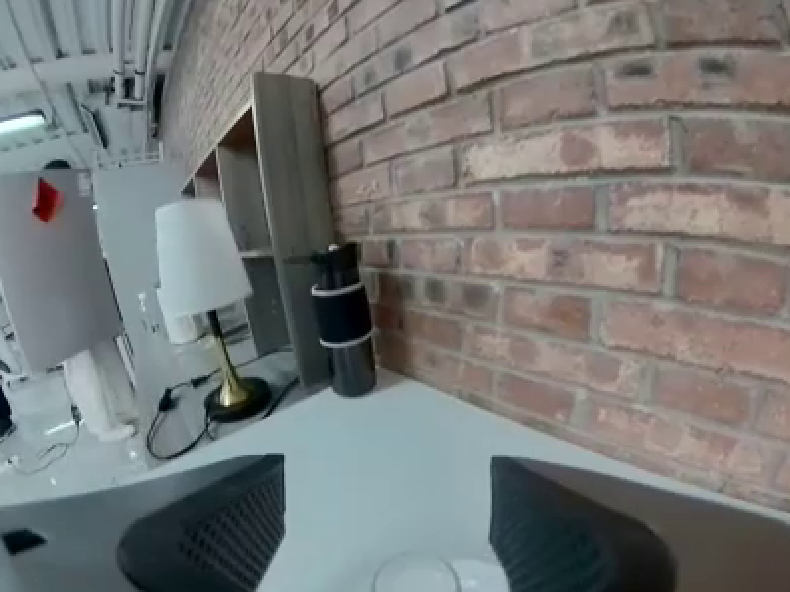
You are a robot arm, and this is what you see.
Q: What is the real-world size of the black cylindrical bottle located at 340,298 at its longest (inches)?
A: 9.9 inches
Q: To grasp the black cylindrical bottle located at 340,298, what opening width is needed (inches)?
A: 3.4 inches
